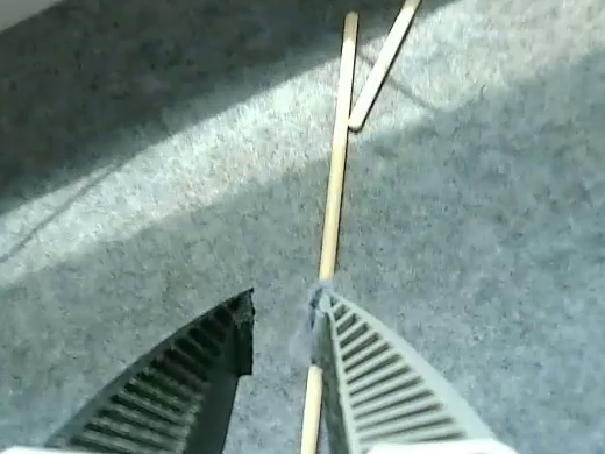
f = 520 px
Does the camera see the spot at pixel [141, 57] from a shorter distance than the spot at pixel [500, 161]? True or false?
false
In this picture, how far from the camera is the wooden chopstick at [336, 170]? (in centimeters) Digits only.
21.2
Which is the more faraway one, the spot at pixel [203, 28] or the spot at pixel [390, 241]?
spot at pixel [203, 28]
Can you estimate how far the spot at pixel [390, 241] is from the wooden chopstick at [336, 170]? (in centimeters) Digits only.
3.6
At what distance from the camera does the spot at pixel [456, 204] appear? (in centimeters) Digits only.
20.0
